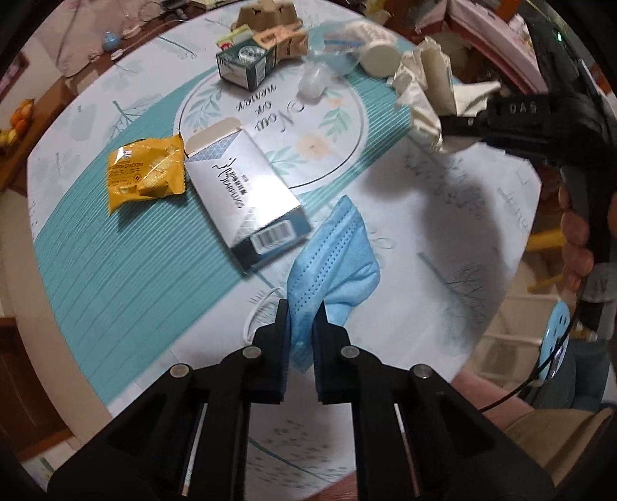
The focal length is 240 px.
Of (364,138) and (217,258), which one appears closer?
(217,258)

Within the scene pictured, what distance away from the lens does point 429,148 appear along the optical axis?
23.5 cm

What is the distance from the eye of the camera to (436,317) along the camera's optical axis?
7.62 inches

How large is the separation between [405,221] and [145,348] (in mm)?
270

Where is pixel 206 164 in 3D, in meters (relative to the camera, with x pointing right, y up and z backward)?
(-0.083, 0.067, -0.186)

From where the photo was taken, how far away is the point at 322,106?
0.231m

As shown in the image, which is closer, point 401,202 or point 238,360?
point 238,360

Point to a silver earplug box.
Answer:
(243,197)

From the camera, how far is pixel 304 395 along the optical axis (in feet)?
0.558

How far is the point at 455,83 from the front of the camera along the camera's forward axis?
274 mm

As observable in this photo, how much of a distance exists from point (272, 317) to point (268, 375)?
0.392 ft

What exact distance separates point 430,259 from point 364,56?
0.260 meters

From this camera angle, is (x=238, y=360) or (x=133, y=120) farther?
(x=133, y=120)

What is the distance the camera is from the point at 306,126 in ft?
0.732

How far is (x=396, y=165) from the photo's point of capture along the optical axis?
223 mm

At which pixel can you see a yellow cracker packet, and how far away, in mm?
(145,174), 175 mm

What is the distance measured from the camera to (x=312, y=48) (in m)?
0.243

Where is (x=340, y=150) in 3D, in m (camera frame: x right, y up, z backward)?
(0.036, 0.090, -0.220)

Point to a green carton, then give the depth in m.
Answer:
(243, 68), 0.195 m

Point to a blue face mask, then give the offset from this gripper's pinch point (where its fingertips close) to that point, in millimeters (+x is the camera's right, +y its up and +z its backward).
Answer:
[334, 251], offset (15, 30, 13)

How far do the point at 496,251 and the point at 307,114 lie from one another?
271mm
